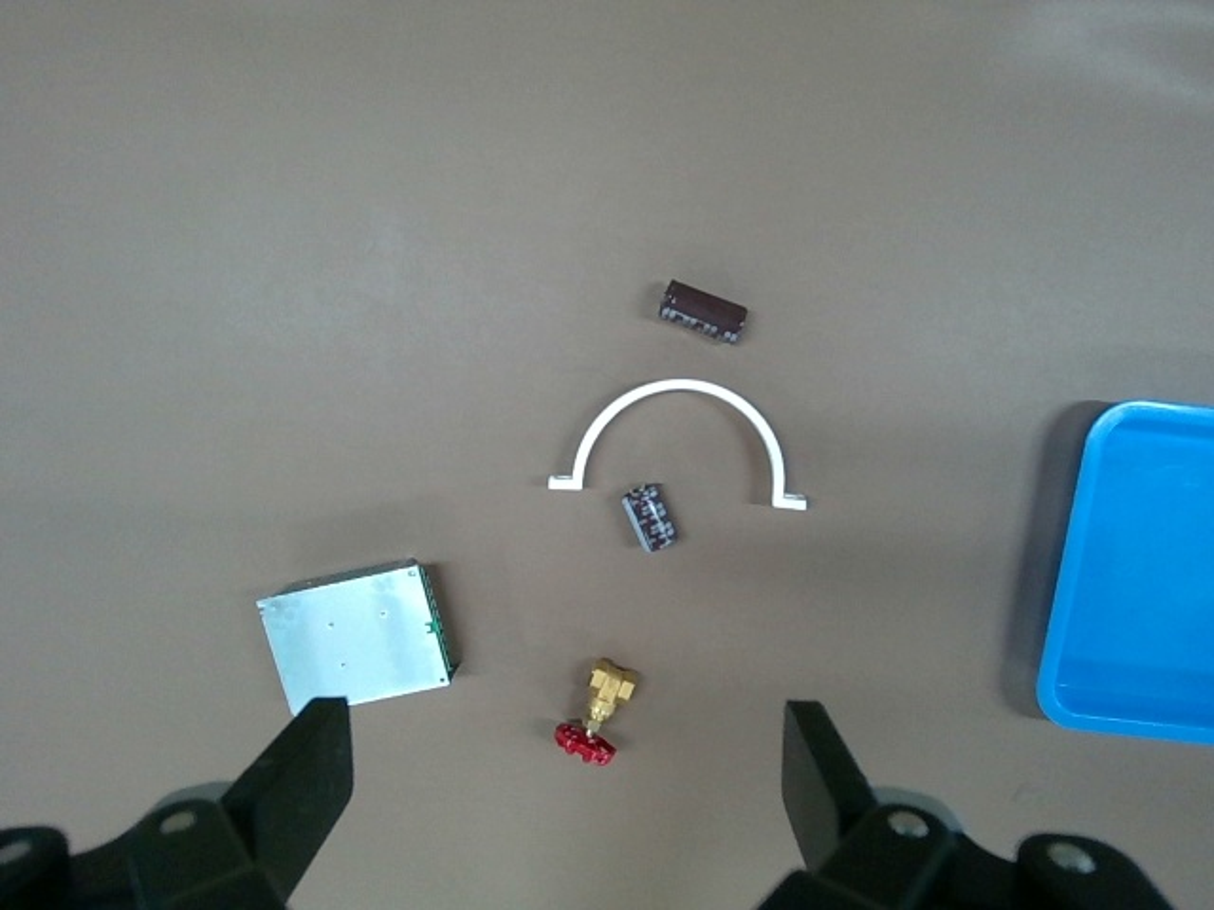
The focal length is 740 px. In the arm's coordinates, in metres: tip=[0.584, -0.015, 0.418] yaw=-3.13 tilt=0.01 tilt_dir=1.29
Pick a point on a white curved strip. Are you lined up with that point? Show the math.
White curved strip: at (562, 482)
Where the gripper would land: (602, 489)
Offset right in the picture ≈ -0.030 m
Offset up in the picture ≈ 0.009 m
Picture right, in the arm's axes = (cos(yaw), sin(yaw)) = (cos(-3.13), sin(-3.13)) = (-1.000, -0.012)
Picture up, in the arm's axes = (-sin(yaw), cos(yaw)) = (0.012, -1.000)
Move = offset right × picture right + offset up × picture up = -0.030 × (-1.000, -0.012) + 0.009 × (0.012, -1.000) = (0.030, -0.009) m
Goal = tip + move = (0.584, -0.015) + (0.030, -0.009) = (0.614, -0.024) m
Length of the move = √(0.030² + (-0.009)²) = 0.031 m
Lined up (within 0.02 m)? 0.031 ≥ 0.02, so no
